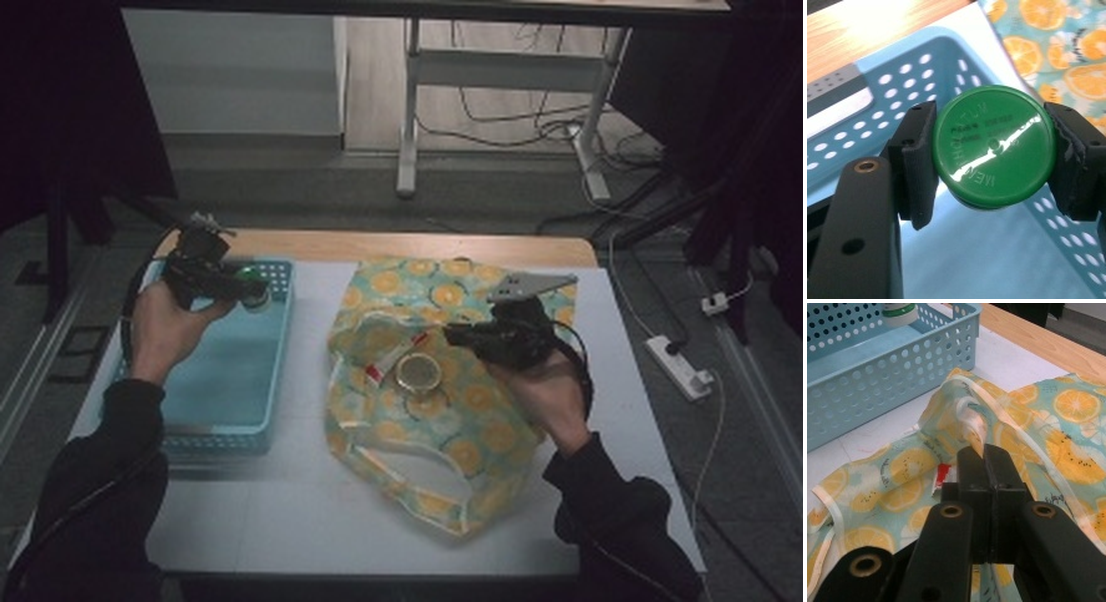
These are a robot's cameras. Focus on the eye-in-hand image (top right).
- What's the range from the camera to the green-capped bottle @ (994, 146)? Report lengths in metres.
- It's roughly 0.086 metres from the lens.
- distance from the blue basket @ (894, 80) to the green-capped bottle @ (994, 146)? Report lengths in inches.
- Roughly 4.6 inches in a straight line.
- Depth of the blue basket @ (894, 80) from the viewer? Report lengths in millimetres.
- I'd estimate 181 millimetres.
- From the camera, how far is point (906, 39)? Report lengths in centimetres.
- Approximately 16.9 centimetres.
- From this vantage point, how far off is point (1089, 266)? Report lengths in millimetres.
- Its depth is about 177 millimetres.
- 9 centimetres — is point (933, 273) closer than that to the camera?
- no
